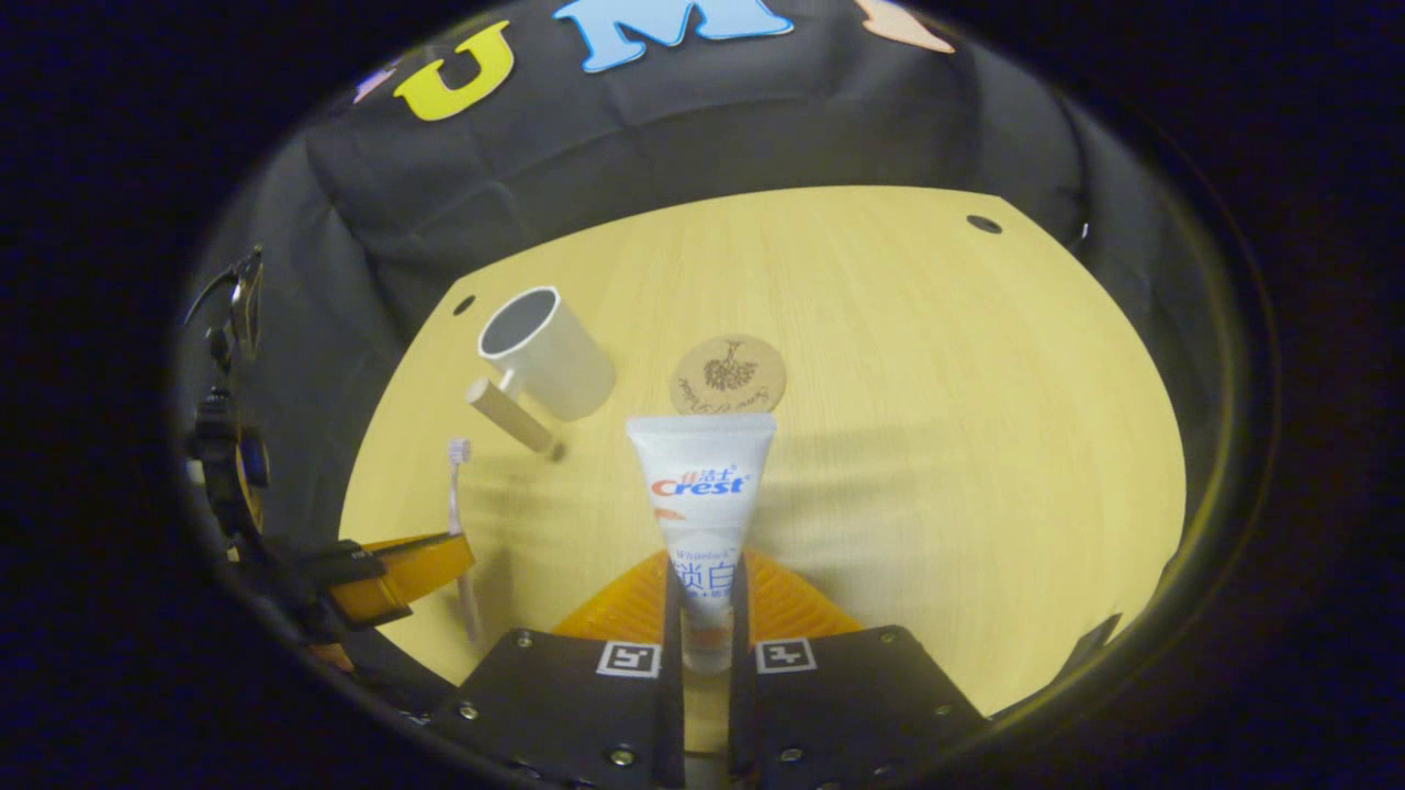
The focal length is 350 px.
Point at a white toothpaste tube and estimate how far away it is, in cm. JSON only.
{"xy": [699, 451], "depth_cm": 9.4}
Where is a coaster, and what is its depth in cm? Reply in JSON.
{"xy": [729, 376], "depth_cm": 27.7}
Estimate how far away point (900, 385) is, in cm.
23.8
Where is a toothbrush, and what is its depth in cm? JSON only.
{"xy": [461, 448], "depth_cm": 17.0}
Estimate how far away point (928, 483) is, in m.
0.194
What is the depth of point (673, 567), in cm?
12.1
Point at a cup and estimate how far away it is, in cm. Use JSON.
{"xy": [539, 347], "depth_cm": 21.6}
